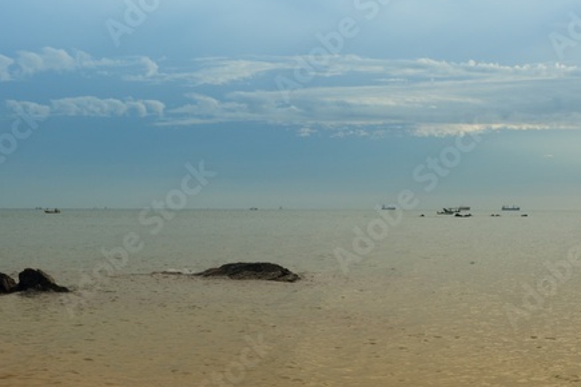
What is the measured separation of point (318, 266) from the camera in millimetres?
53422

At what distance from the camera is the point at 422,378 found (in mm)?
17850

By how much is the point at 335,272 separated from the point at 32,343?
2782cm

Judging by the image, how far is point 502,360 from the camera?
2011 cm

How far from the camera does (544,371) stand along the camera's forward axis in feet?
61.5

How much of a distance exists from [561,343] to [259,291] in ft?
54.7

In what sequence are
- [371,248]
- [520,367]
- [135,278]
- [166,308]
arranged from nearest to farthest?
[520,367], [166,308], [135,278], [371,248]

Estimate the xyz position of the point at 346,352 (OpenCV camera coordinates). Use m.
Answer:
(1.48, 4.26, 21.23)

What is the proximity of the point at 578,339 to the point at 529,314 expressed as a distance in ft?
18.4

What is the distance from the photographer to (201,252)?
66.1m

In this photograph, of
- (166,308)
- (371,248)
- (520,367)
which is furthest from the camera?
(371,248)

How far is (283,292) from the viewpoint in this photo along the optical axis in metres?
36.4

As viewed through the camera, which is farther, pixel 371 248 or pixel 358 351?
pixel 371 248

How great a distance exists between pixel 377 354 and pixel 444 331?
485cm

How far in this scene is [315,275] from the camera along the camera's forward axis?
4602 centimetres

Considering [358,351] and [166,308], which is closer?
[358,351]

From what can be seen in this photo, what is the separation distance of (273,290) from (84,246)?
4377 centimetres

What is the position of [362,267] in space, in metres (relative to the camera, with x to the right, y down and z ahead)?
(4.63, 4.87, 52.06)

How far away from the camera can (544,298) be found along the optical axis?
34.6 metres

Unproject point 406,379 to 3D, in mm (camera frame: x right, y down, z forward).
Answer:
(2559, 4140, 17695)

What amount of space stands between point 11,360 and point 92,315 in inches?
338

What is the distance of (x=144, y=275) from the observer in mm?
44011

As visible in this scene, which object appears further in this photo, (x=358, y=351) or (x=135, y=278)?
(x=135, y=278)
